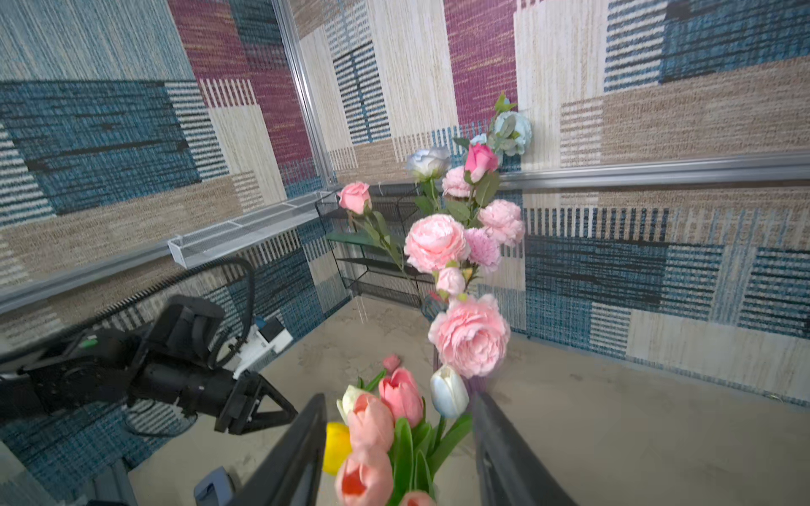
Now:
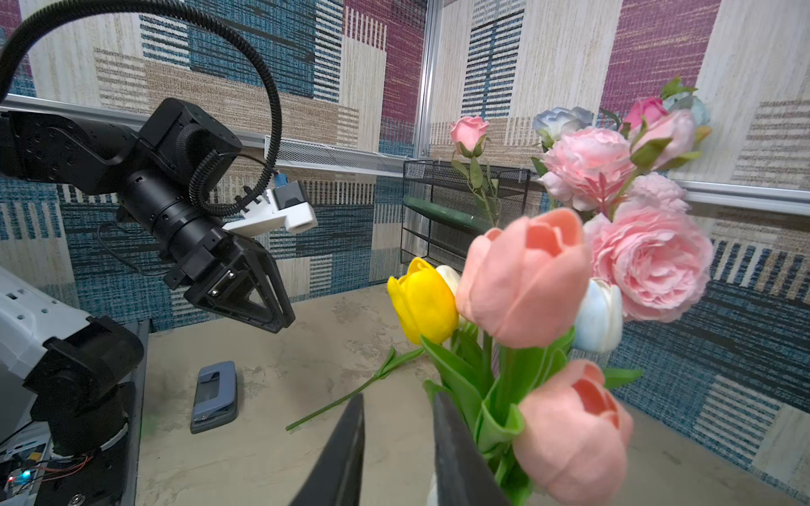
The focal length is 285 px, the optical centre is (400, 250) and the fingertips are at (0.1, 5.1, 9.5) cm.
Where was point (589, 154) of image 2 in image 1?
[429, 248]
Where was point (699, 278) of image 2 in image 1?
[499, 345]
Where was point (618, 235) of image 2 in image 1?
[450, 332]
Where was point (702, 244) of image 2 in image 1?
[498, 323]
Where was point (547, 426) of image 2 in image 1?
out of view
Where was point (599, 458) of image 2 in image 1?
out of view
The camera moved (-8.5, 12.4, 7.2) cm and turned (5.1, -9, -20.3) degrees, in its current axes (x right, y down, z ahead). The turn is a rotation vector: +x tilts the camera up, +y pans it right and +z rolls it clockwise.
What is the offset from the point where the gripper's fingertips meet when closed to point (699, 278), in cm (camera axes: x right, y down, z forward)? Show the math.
In image 1: (499, 345)
Lens distortion: small
Corrected for the turn = (499, 345) rotated by (-5.1, 9, 20.3) degrees = (508, 421)
Shift in x = 508 − 699 = -191 px
Pixels from centre = 508 − 400 = 108 px
Depth = (focal length × move right − pixels from centre × move ahead) ÷ shift = (285 × (-8.5) − 108 × 7.2) ÷ (-191) = (-2422.5 − 777.6) ÷ (-191) = -3200.1 ÷ (-191) = 16.8 cm
Right of the camera ≈ 17.7 cm
Down from the camera ≈ 1.5 cm
Offset = (right, down, depth) − fingertips = (17.7, 1.5, 16.8) − (0.1, 5.1, 9.5) = (17.6, -3.6, 7.3) cm
Would closing now pinch that exact spot? no
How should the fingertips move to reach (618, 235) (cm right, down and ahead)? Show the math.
In image 1: (450, 332)
Lens distortion: small
Corrected for the turn = (450, 332) rotated by (-5.1, 9, 20.3) degrees = (460, 384)
Shift in x = 460 − 618 = -158 px
Pixels from centre = 460 − 400 = 60 px
Depth = (focal length × move right − pixels from centre × move ahead) ÷ shift = (285 × (-8.5) − 60 × 7.2) ÷ (-158) = (-2422.5 − 432) ÷ (-158) = -2854.5 ÷ (-158) = 18.1 cm
Right of the camera = (x − centre x) × depth ÷ focal length = (618 − 400) × 18.1 ÷ 285 = 13.8 cm
Down from the camera = (y − centre y) × depth ÷ focal length = (235 − 250) × 18.1 ÷ 285 = -1.0 cm
Offset = (right, down, depth) − fingertips = (13.8, -1.0, 18.1) − (0.1, 5.1, 9.5) = (13.7, -6.1, 8.6) cm
Would closing now pinch that exact spot? no
